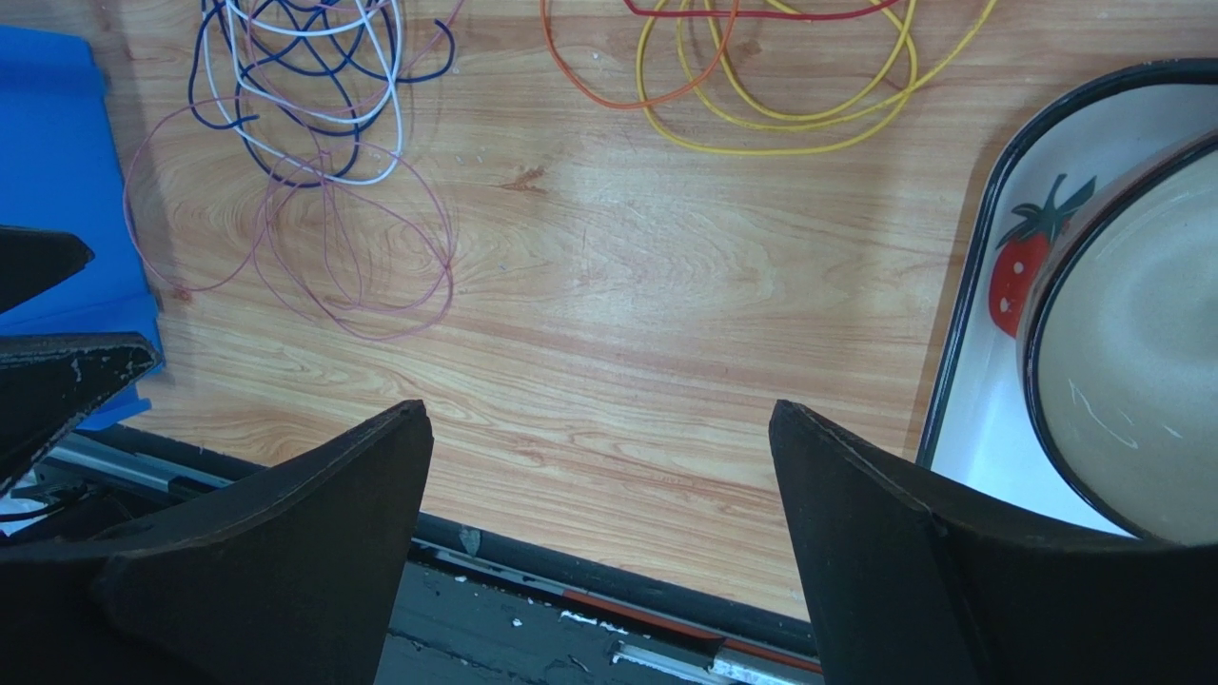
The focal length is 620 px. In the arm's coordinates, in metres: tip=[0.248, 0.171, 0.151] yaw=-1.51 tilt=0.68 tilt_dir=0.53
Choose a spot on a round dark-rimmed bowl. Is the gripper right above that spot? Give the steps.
Round dark-rimmed bowl: pixel (1129, 371)
Where the gripper would land: (708, 295)
Error right in the picture: about 0.150 m
Error up in the picture: about -0.013 m
Picture right, in the arm's axes = (cos(yaw), sin(yaw)) = (cos(-1.51), sin(-1.51)) = (0.061, -0.998)
Picture up, in the arm's axes = (-sin(yaw), cos(yaw)) = (0.998, 0.061)
Move = error right * picture right + error up * picture up = 0.150 * (0.061, -0.998) + (-0.013) * (0.998, 0.061) = (-0.004, -0.150) m
Target = tip + move = (0.248, 0.171) + (-0.004, -0.150) = (0.244, 0.021) m
Length of the move = sqrt((-0.004)^2 + (-0.150)^2) = 0.150 m
Lined up (within 0.02 m)? 0.150 >= 0.02, so no
